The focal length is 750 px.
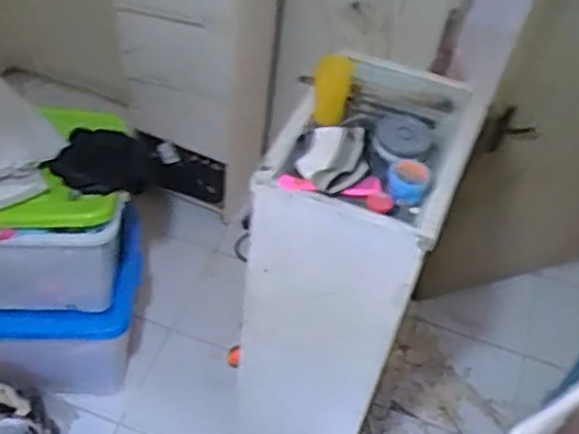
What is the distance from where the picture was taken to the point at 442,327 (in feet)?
8.143

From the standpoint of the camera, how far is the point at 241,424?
2123 mm

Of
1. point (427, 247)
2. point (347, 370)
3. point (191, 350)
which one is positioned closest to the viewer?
point (427, 247)

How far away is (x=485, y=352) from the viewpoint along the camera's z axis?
2.434 metres

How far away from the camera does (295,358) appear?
1817mm

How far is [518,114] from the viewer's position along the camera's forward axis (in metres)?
2.053

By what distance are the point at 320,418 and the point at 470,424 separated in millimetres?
536

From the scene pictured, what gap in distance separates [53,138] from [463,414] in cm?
143.9

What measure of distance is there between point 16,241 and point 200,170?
3.261 ft

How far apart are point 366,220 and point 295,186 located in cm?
14.7

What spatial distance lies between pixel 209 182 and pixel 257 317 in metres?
0.974

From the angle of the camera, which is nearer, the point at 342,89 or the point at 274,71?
the point at 342,89

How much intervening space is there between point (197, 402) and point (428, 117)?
1215 millimetres

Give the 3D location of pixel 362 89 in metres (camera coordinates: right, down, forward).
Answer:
(0.155, -0.273, 1.641)

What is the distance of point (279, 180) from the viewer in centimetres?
140.8

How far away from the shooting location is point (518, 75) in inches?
76.79

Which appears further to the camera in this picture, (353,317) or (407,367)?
(407,367)

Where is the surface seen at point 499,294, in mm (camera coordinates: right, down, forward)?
(695, 259, 2527)

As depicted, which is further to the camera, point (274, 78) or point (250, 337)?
point (274, 78)

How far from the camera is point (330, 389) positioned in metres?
1.858

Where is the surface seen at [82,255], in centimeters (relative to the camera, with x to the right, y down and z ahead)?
(-49.0, 9.2, 174.1)

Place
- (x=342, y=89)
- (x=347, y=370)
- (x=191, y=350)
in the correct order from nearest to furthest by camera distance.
1. (x=342, y=89)
2. (x=347, y=370)
3. (x=191, y=350)

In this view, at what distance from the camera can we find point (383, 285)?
59.39 inches
